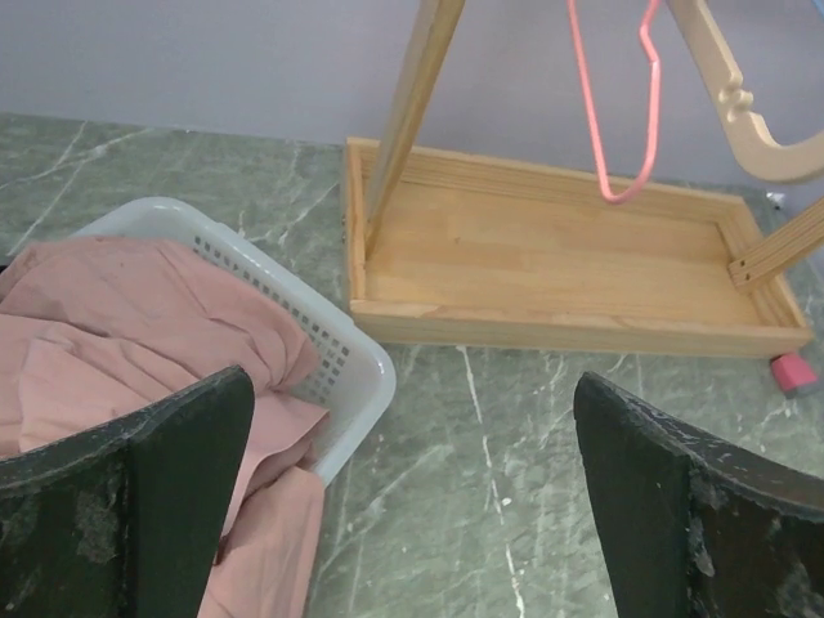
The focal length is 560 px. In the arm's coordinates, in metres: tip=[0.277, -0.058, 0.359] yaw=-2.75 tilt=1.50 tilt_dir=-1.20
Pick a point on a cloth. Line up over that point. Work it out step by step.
Cloth: pixel (111, 318)
Going straight down, the gripper lands at: (306, 559)
Gap right in the picture ≈ -0.148 m
Gap up in the picture ≈ 0.129 m
Picture right, in the arm's axes = (cos(yaw), sin(yaw)) = (cos(-2.75), sin(-2.75)) = (-0.924, -0.382)
Picture up, in the arm's axes = (-sin(yaw), cos(yaw)) = (0.382, -0.924)
Move = gap right * picture right + gap up * picture up = -0.148 * (-0.924, -0.382) + 0.129 * (0.382, -0.924) = (0.186, -0.063) m
New position = tip + move = (0.277, -0.058) + (0.186, -0.063) = (0.463, -0.121) m
Length of the move = sqrt(0.186^2 + (-0.063)^2) = 0.196 m
Lined up to begin with (within 0.02 m)? 0.196 >= 0.02, so no
